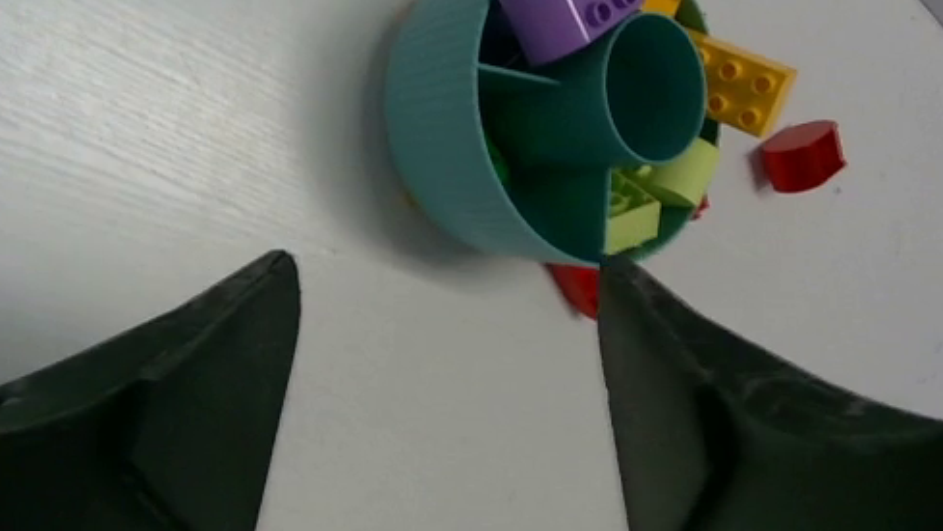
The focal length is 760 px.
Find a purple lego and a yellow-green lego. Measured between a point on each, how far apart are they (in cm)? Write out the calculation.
Purple lego: at (558, 8), depth ≈ 27.5 cm
Yellow-green lego: at (631, 211), depth ≈ 33.5 cm
Difference across the image ≈ 8.5 cm
Depth difference = 33.5 − 27.5 = 6.0 cm
Distance = √(difference across the image² + depth difference²) = √(8.5² + 6.0²) = 10.4 cm
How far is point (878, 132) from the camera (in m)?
0.652
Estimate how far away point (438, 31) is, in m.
0.308
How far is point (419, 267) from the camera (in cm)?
38.1
